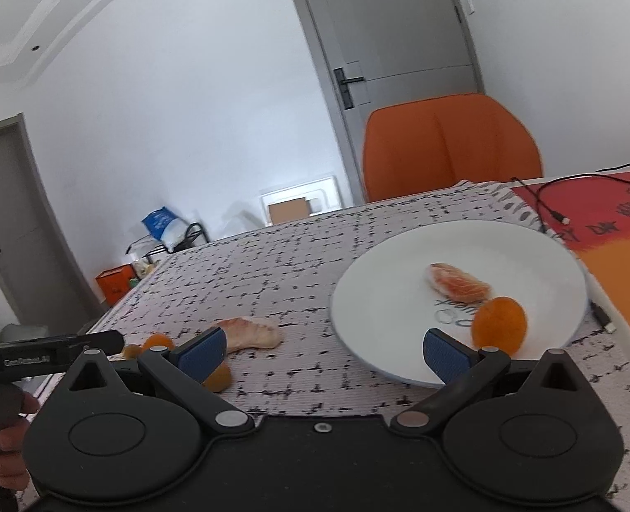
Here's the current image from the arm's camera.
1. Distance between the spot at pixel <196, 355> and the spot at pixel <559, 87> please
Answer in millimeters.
1192 millimeters
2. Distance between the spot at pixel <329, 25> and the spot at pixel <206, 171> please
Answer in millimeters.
1122 millimeters
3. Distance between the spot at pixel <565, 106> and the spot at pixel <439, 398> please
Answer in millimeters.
1148 millimeters
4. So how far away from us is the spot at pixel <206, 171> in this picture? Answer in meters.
1.787 meters
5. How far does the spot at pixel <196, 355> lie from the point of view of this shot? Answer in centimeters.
10.4 centimeters
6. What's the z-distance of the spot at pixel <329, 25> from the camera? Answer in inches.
50.9 inches
